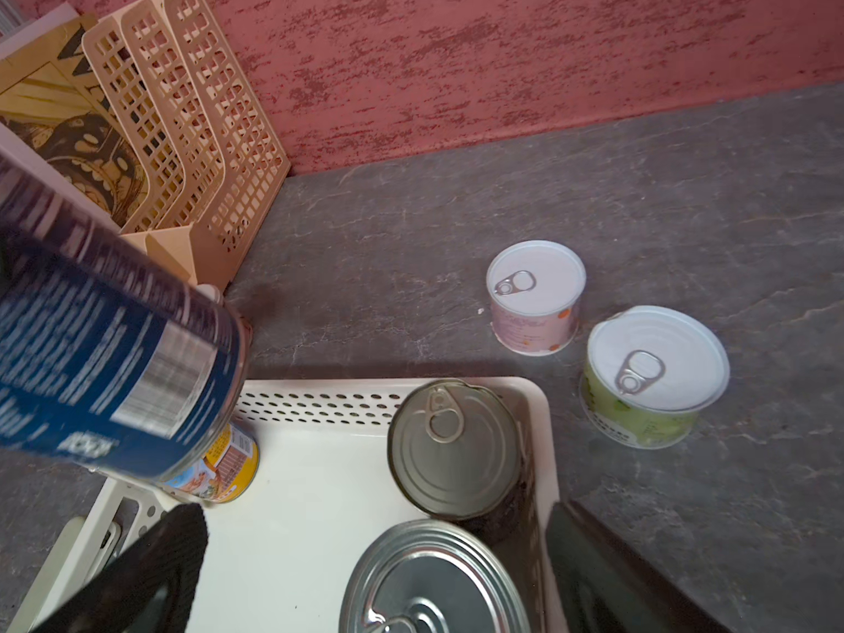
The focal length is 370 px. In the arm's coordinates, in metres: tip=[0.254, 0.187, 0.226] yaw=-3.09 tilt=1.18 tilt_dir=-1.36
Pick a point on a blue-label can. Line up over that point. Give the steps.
Blue-label can: pixel (85, 363)
Going straight down, the gripper lands at: (450, 580)
Error right in the image ≈ -0.088 m
Error up in the image ≈ 0.043 m
Image right, in the arm's axes = (cos(yaw), sin(yaw)) = (cos(-3.09), sin(-3.09)) = (-0.999, -0.052)
Image up, in the arm's axes = (-sin(yaw), cos(yaw)) = (0.052, -0.999)
Move = error right × image right + error up × image up = -0.088 × (-0.999, -0.052) + 0.043 × (0.052, -0.999) = (0.090, -0.038) m
New position = tip + move = (0.254, 0.187) + (0.090, -0.038) = (0.344, 0.149) m
Length of the move = √(0.090² + (-0.038)²) = 0.098 m
Already lined up (within 0.02 m)? 0.098 ≥ 0.02, so no
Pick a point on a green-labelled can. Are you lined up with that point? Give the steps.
Green-labelled can: pixel (657, 361)
Going straight down, the gripper lands at: (450, 580)
Error right in the image ≈ 0.141 m
Error up in the image ≈ 0.113 m
Image right, in the arm's axes = (cos(yaw), sin(yaw)) = (cos(-3.09), sin(-3.09)) = (-0.999, -0.052)
Image up, in the arm's axes = (-sin(yaw), cos(yaw)) = (0.052, -0.999)
Move = error right × image right + error up × image up = 0.141 × (-0.999, -0.052) + 0.113 × (0.052, -0.999) = (-0.135, -0.120) m
New position = tip + move = (0.254, 0.187) + (-0.135, -0.120) = (0.119, 0.067) m
Length of the move = √((-0.135)² + (-0.120)²) = 0.181 m
Lined up (within 0.02 m)? 0.181 ≥ 0.02, so no
